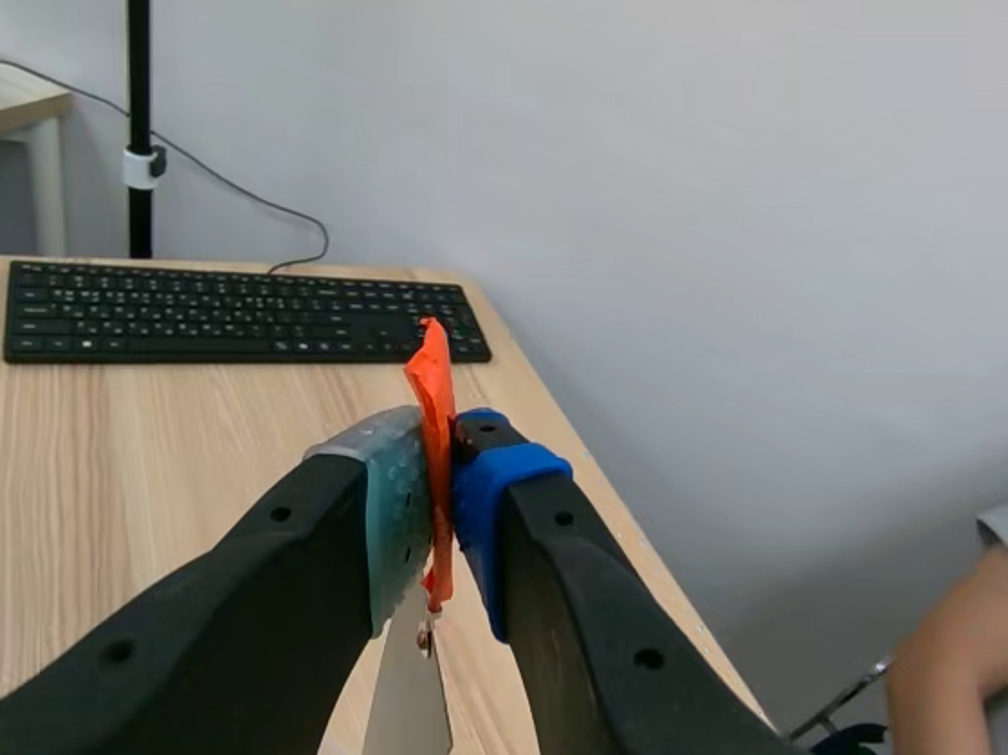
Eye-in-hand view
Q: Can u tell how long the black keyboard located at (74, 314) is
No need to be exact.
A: That's around 41cm.
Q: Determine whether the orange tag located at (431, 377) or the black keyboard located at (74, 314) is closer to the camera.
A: The orange tag, it seems.
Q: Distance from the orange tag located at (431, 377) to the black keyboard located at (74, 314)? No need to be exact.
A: Straight line: 56cm.
